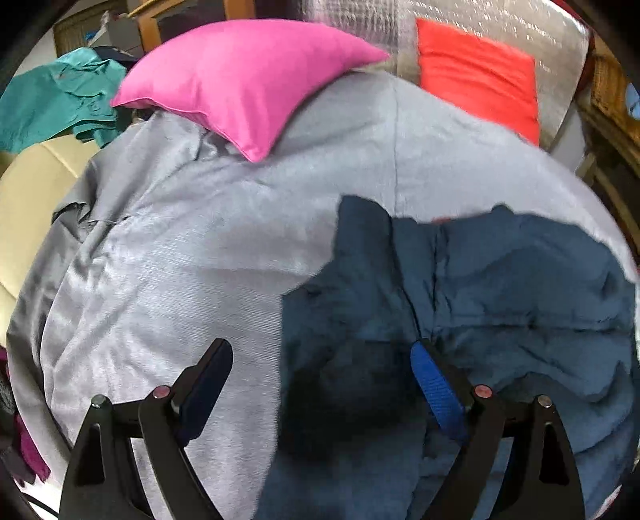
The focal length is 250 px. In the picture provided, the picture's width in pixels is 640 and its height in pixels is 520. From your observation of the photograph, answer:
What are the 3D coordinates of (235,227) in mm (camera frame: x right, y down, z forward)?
(-86, -48, 233)

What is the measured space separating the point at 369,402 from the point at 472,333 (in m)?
0.07

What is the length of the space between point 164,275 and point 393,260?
210mm

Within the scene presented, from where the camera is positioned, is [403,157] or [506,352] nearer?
[506,352]

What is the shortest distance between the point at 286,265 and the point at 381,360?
124 millimetres

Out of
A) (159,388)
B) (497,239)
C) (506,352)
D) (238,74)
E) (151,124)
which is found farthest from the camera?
(151,124)

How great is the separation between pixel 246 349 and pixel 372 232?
0.12 meters

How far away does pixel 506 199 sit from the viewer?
0.868 feet

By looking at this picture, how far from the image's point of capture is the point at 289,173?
27.2 centimetres

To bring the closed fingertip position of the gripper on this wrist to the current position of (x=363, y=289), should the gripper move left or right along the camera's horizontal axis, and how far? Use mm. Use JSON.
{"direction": "right", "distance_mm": 23}

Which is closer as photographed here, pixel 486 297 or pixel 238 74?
pixel 486 297

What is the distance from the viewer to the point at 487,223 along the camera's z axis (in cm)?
13.6

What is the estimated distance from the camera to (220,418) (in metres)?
0.14

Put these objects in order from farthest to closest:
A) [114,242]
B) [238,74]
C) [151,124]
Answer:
[151,124]
[114,242]
[238,74]

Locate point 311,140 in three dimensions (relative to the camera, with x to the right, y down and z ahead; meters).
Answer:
(-0.013, -0.201, 0.330)

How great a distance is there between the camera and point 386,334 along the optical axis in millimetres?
120

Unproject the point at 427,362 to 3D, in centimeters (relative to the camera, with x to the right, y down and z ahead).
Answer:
(4.5, 3.7, 9.1)

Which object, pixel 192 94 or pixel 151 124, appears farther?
pixel 151 124

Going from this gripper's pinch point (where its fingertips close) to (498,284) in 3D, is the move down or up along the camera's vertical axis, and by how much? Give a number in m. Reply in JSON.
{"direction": "up", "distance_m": 0.029}

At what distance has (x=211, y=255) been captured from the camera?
0.712 ft

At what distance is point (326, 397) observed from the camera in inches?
4.18

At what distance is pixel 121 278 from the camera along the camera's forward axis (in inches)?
8.49

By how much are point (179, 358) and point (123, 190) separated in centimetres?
29.8

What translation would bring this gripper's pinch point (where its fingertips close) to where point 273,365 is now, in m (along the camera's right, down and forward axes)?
(-0.033, 0.030, 0.035)

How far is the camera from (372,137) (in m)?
0.33

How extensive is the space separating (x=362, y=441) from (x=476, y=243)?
0.13m

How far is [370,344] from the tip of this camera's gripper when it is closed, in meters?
0.03
